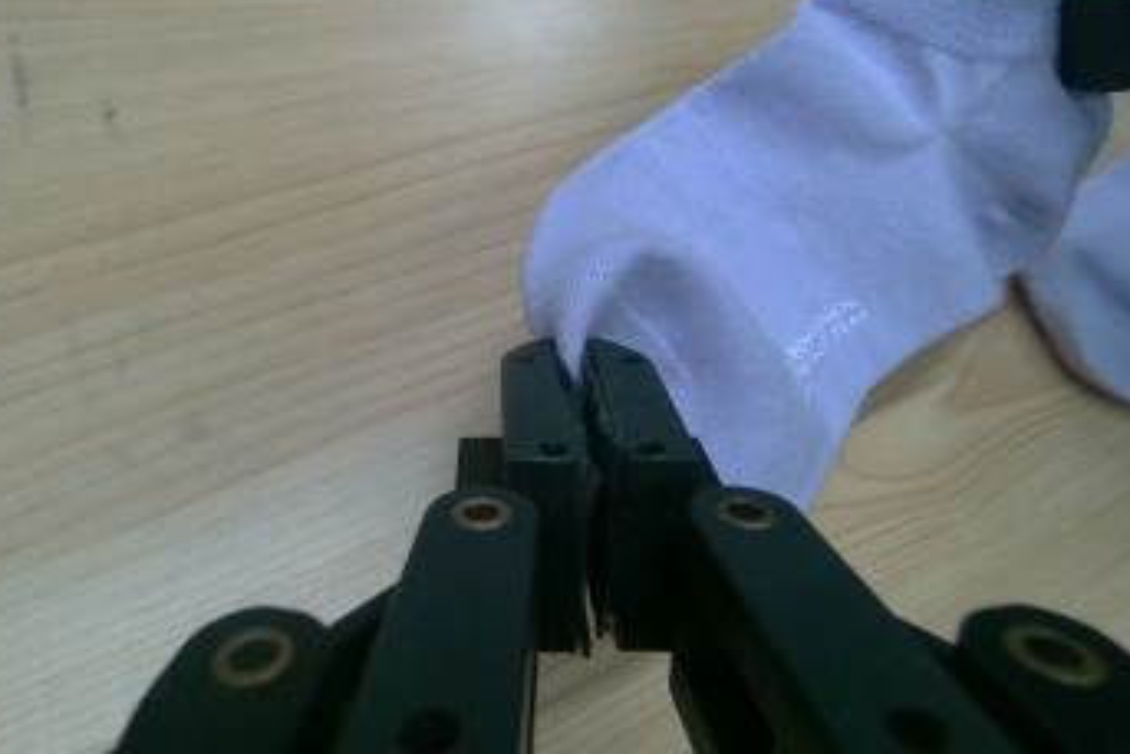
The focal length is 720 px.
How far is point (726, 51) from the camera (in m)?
0.255
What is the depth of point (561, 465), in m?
0.079
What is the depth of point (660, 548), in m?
0.079
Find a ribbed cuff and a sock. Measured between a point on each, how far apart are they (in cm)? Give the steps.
Ribbed cuff: pixel (980, 14), depth ≈ 15.4 cm
Sock: pixel (805, 218), depth ≈ 17.0 cm
Gap across the image ≈ 5.2 cm
Depth gap = 17.0 - 15.4 = 1.6 cm
Straight-line distance = √(gap across the image² + depth gap²) = √(5.2² + 1.6²) = 5.4 cm
